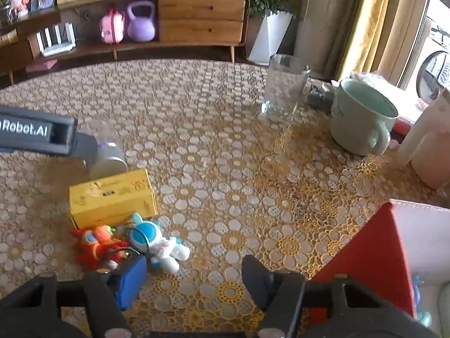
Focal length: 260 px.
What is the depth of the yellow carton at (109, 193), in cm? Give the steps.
Physical size: about 4.0 cm
Opposite edges: (105, 177), (117, 225)
Size in pixels = sqrt((117 - 105)^2 + (225 - 177)^2) = 49 px
Depth = focal length * physical size / size in pixels = 260 * 4.0 / 49 = 21.2 cm
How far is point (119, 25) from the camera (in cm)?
123.3
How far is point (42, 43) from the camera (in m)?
1.273
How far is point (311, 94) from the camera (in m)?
0.353
